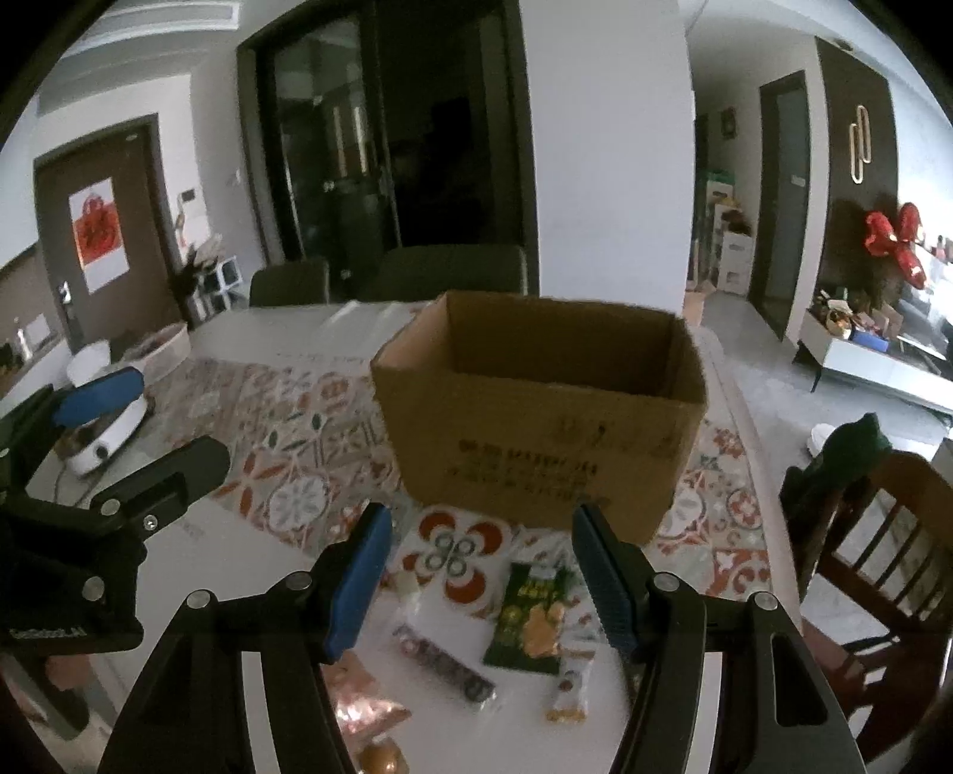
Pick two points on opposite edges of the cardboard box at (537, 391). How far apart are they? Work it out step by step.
Physical size: about 20.3 cm
Opposite edges: (517, 522), (552, 300)
Apparent size = sqrt((552 - 517)^2 + (522 - 300)^2) = 225 px
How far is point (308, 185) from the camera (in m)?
1.52
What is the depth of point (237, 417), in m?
0.49
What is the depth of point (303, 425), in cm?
45.7
